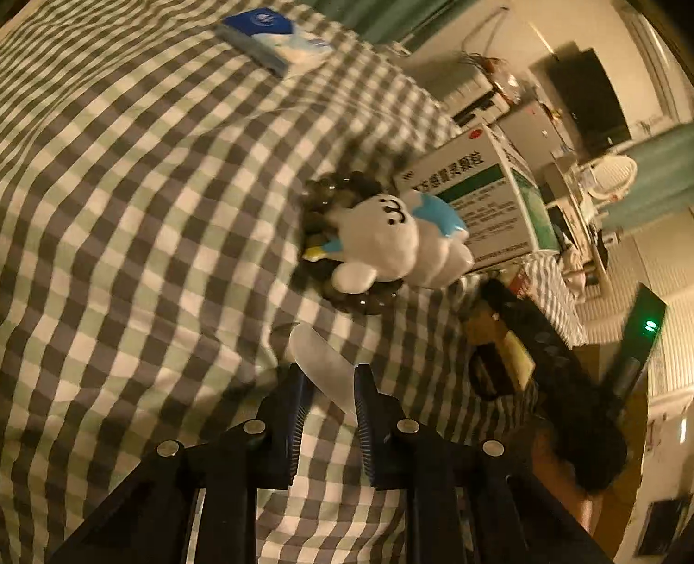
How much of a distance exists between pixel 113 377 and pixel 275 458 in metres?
0.062

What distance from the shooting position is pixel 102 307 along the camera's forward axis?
0.070 meters

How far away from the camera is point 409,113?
0.216 meters

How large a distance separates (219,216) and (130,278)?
0.043m

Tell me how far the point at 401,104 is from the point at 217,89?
15.8 centimetres

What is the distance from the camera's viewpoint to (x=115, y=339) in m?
0.071

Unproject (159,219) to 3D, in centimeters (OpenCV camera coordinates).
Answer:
(-7.1, -2.5, 9.0)

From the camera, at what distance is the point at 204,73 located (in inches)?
4.54

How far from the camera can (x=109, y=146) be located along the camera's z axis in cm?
7.9

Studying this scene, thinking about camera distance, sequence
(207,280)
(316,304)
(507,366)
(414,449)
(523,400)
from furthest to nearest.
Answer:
(523,400)
(507,366)
(316,304)
(207,280)
(414,449)

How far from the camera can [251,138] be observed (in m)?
0.119

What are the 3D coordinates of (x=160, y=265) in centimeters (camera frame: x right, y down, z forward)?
(-6.8, -0.7, 8.8)

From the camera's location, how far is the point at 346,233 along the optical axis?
5.00 inches

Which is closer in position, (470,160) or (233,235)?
(233,235)

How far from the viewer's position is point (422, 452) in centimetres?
6.1

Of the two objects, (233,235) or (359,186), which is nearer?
(233,235)

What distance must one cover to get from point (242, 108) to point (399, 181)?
0.111m

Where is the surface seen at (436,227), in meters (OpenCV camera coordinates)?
(0.043, -0.027, 0.132)

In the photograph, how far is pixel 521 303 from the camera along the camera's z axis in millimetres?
172

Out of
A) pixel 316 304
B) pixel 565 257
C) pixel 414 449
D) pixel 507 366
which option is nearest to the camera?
pixel 414 449

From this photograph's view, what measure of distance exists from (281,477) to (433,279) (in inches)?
4.45

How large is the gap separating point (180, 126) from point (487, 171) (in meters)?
0.162

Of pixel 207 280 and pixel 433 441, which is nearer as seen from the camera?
pixel 433 441
